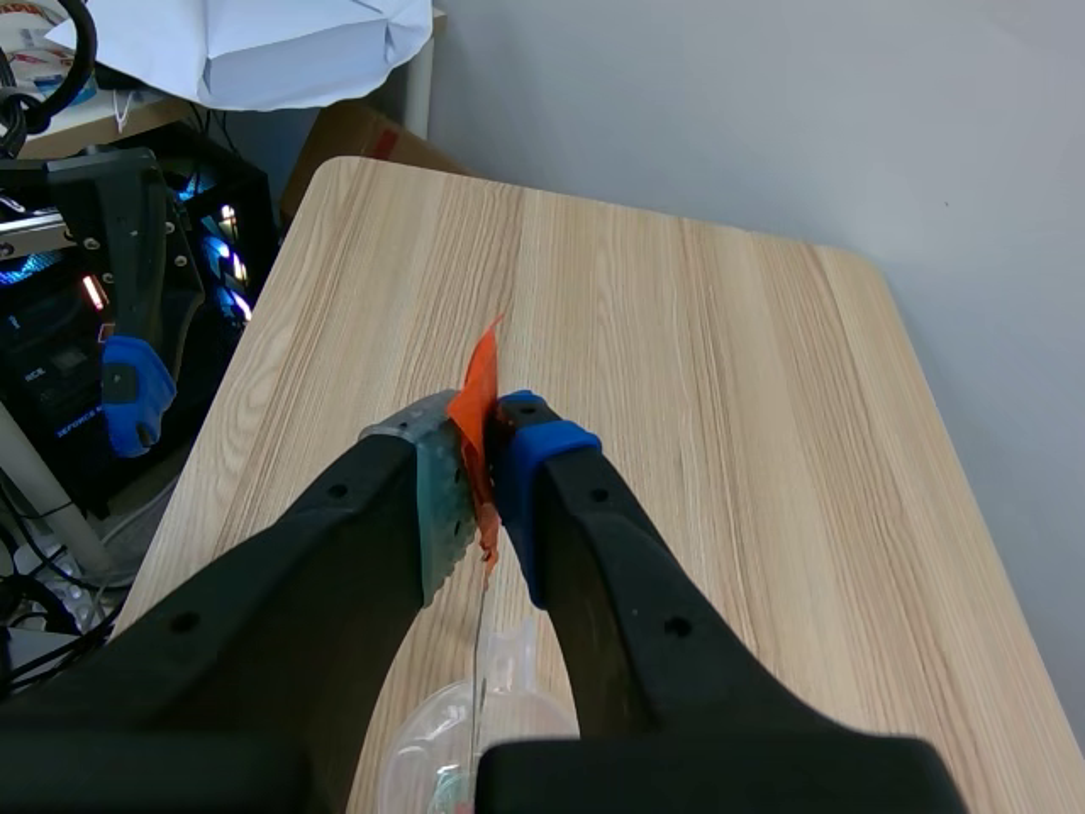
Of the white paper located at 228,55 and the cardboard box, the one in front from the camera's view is the white paper.
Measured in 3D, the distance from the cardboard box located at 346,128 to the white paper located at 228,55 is 37 cm.
